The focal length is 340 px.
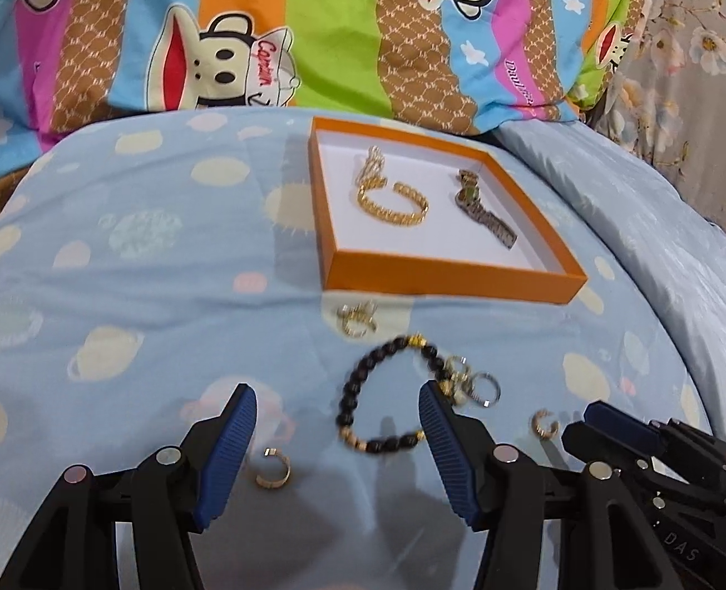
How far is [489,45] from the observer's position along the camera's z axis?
1.691 feet

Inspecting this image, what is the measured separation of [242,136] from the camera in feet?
1.001

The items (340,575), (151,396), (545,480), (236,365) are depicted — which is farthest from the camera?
(236,365)

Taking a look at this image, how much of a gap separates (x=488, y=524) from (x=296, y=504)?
0.087 meters

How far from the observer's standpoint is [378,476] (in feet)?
0.450

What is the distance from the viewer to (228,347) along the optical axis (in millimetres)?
159

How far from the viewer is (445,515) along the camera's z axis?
130 mm

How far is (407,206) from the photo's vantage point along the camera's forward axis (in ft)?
0.925

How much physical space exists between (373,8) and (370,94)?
16.8 centimetres

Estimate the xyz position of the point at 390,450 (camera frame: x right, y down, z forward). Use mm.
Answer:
(13, 71, 145)

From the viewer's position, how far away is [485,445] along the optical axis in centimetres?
8.1

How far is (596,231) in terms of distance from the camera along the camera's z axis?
1.245 ft

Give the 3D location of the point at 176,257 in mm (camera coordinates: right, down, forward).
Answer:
(-114, -23, 186)

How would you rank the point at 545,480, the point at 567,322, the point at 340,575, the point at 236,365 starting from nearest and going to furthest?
the point at 545,480, the point at 340,575, the point at 236,365, the point at 567,322

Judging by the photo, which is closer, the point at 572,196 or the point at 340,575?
the point at 340,575

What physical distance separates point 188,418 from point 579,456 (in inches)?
7.60

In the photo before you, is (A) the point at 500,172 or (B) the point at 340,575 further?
(A) the point at 500,172

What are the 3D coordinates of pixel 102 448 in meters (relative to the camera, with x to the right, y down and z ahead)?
(-0.113, 0.068, 0.106)

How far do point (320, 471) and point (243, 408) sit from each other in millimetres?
55

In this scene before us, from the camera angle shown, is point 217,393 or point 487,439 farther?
point 217,393

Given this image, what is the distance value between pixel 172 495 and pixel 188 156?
29.0cm

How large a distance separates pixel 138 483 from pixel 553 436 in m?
0.203

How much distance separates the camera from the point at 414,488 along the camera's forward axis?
0.136m
